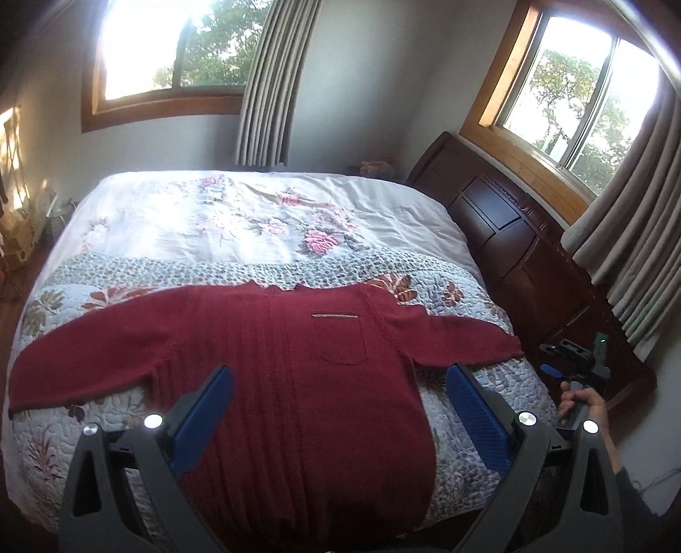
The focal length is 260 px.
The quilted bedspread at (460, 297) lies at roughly 28.7 in from the camera.
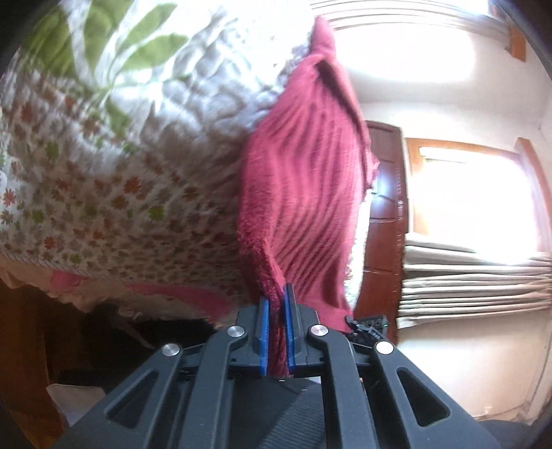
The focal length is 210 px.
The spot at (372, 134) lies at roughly 65.6 in from the camera.
